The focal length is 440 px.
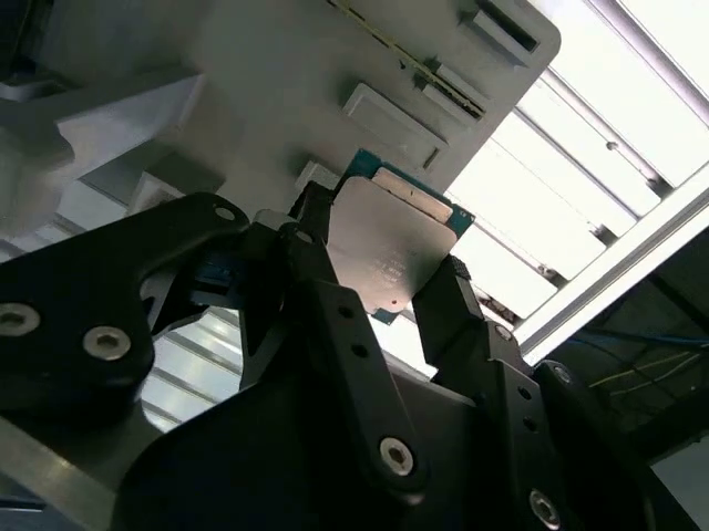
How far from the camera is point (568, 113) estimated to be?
0.235 m

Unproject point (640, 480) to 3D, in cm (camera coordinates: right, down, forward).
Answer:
(5.7, 4.3, 8.5)

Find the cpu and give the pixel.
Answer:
[388, 249]

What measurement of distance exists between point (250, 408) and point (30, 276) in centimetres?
4.0

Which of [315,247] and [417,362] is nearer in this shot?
[315,247]

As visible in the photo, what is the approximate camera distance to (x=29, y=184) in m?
0.110

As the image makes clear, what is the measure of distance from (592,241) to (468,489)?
24.4 centimetres

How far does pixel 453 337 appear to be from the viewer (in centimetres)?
12.9

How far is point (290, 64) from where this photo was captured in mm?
221

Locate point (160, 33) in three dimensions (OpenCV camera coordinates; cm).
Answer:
(-9.6, -11.4, 21.5)

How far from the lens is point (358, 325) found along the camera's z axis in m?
0.085

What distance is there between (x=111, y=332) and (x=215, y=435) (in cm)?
2.2

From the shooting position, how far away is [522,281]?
287 mm

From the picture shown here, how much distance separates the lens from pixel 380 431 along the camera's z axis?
65 mm

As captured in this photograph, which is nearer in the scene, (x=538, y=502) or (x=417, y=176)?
(x=538, y=502)

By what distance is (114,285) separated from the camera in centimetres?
7.3

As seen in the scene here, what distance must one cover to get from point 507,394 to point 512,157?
18.9 cm
